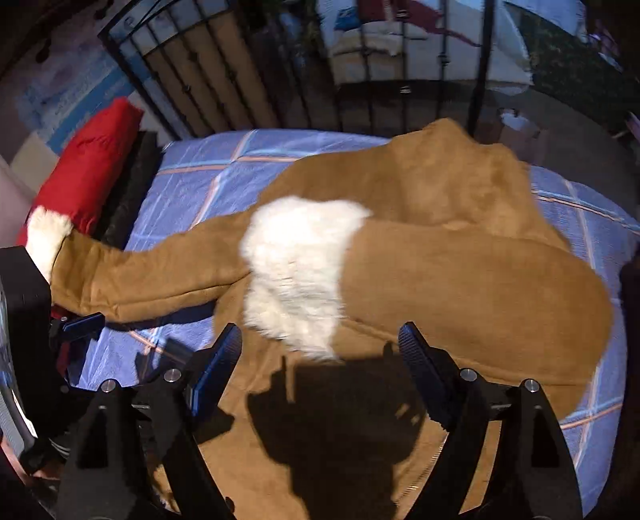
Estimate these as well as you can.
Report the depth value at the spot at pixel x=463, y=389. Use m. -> Looks like 0.066 metres.
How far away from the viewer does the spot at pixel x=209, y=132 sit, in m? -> About 0.939 metres from the camera.
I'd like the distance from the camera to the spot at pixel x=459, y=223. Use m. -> Its depth is about 0.231 metres.
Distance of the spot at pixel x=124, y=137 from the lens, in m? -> Around 0.404 metres.
